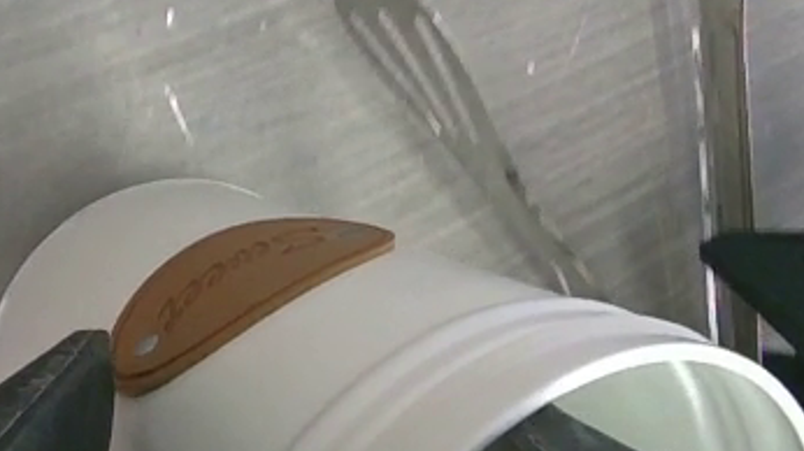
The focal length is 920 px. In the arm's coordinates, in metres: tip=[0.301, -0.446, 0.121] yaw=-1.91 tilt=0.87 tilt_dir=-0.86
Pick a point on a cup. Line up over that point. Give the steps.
Cup: at (284, 366)
Where the gripper would land: (78, 265)
Gap right in the picture ~ -0.012 m (as if seen from straight overhead; perspective puts the point's pixel right of the landing spot)
Gap up in the picture ~ 0.006 m (as if seen from straight overhead; perspective puts the point's pixel below the landing spot)
Picture right, in the arm's axes = (cos(yaw), sin(yaw)) = (cos(-1.91), sin(-1.91)) = (-0.333, -0.943)
Picture up, in the arm's axes = (-sin(yaw), cos(yaw)) = (0.943, -0.333)
Move = gap right * picture right + gap up * picture up = -0.012 * (-0.333, -0.943) + 0.006 * (0.943, -0.333) = (0.010, 0.009) m
Goal = tip + move = (0.301, -0.446) + (0.010, 0.009) = (0.311, -0.437) m
Distance to move = sqrt(0.010**2 + 0.009**2) = 0.013 m
Lined up to begin with (within 0.02 m)? 0.013 < 0.02, so yes
